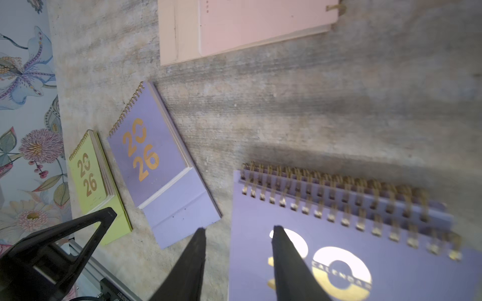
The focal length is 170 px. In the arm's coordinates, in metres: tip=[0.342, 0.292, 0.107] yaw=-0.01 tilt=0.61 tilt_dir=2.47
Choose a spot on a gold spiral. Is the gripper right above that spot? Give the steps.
Gold spiral: pixel (136, 95)
Where the gripper would land: (266, 204)
Gap right in the image ≈ -0.218 m
Gap up in the image ≈ 0.101 m
Image right, in the arm's axes = (cos(yaw), sin(yaw)) = (cos(-0.01), sin(-0.01)) = (1.000, -0.010)
Image up, in the arm's axes = (-sin(yaw), cos(yaw)) = (0.010, 1.000)
Move = gap right × image right + gap up × image up = -0.218 × (1.000, -0.010) + 0.101 × (0.010, 1.000) = (-0.217, 0.103) m
New position = tip + move = (0.342, 0.292) + (-0.217, 0.103) = (0.125, 0.395) m
Length of the move = √((-0.217)² + 0.103²) = 0.240 m
Lined up (within 0.02 m)? 0.240 ≥ 0.02, so no
